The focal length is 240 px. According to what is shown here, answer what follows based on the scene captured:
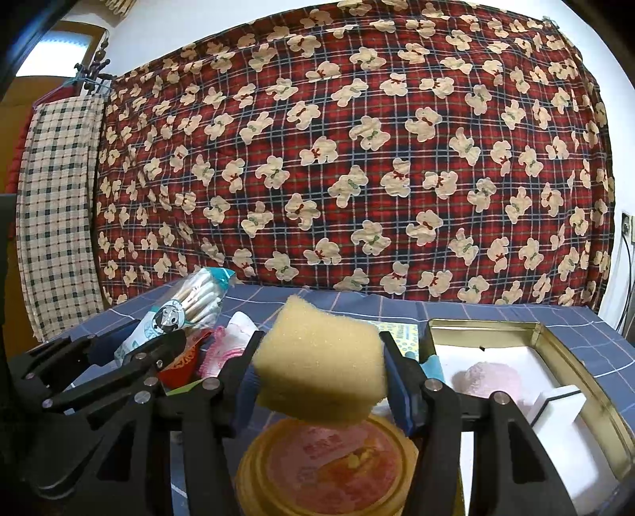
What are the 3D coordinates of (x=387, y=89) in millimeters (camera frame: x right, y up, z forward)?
(134, 365, 369)

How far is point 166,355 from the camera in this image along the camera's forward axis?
0.113m

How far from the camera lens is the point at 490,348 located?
273 mm

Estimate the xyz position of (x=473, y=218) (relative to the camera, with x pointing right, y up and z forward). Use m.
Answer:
(0.311, 0.112, 0.417)

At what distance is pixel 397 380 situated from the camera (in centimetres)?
8.2

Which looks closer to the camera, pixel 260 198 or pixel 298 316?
pixel 298 316

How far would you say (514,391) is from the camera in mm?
153

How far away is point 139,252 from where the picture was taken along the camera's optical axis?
646 mm

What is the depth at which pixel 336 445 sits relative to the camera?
121 mm

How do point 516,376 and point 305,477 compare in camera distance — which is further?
point 516,376

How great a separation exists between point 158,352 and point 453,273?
515 mm

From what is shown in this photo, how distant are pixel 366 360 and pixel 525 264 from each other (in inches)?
21.49

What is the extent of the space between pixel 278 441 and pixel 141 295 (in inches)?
21.09

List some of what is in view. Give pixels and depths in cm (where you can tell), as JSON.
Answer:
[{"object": "open gold metal box", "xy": [556, 345]}, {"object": "yellow sponge", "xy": [322, 377], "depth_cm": 9.2}, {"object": "pink soft ball", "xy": [488, 381], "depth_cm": 17.2}, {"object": "round yellow tin", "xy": [326, 468], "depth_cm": 10.4}, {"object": "swab bag", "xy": [187, 306], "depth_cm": 13.2}, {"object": "white block", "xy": [556, 405]}]

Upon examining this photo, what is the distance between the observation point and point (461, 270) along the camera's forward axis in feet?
1.495

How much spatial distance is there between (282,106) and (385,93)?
0.710 ft

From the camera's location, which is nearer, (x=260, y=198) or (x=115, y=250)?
(x=260, y=198)

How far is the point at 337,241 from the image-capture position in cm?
48.3
